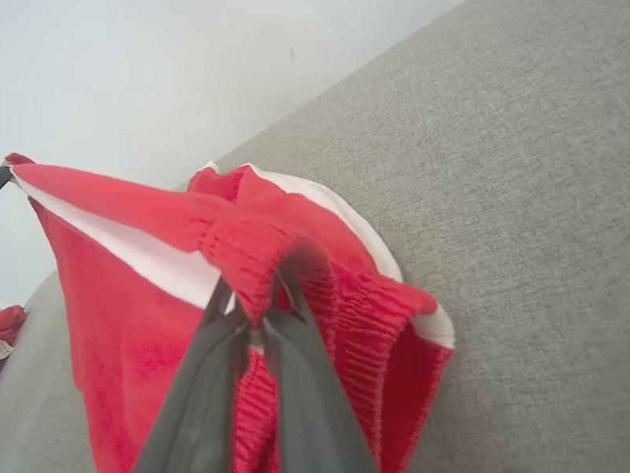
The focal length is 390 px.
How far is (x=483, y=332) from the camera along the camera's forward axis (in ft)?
0.464

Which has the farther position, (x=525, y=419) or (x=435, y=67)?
(x=435, y=67)

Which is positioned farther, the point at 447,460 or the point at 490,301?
the point at 490,301

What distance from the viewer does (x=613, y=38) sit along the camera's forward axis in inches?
7.52

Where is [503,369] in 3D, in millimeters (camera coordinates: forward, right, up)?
(131, 61, -44)

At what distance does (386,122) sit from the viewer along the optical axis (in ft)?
0.841

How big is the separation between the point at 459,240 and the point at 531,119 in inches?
2.70

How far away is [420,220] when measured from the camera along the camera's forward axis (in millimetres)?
187

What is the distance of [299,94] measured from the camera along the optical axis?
0.544 m

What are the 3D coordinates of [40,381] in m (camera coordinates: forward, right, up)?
(0.332, -0.257, -0.136)

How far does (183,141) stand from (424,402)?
1.873ft

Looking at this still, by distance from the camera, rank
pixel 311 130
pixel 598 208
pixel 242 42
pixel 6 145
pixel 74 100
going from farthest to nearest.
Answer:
1. pixel 6 145
2. pixel 74 100
3. pixel 242 42
4. pixel 311 130
5. pixel 598 208

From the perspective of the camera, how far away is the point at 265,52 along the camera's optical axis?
0.507 meters

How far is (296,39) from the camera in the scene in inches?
19.43

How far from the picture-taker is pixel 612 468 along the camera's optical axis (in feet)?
0.341

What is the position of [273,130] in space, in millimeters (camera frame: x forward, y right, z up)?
(382, -40, 104)

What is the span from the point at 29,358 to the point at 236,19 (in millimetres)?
466

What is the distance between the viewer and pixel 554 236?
148 mm

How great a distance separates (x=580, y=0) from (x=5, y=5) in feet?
2.065

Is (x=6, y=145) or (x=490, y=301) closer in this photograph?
(x=490, y=301)

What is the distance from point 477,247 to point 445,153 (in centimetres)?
6.2

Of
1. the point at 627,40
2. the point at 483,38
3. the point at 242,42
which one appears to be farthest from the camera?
the point at 242,42

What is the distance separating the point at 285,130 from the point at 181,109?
0.945ft
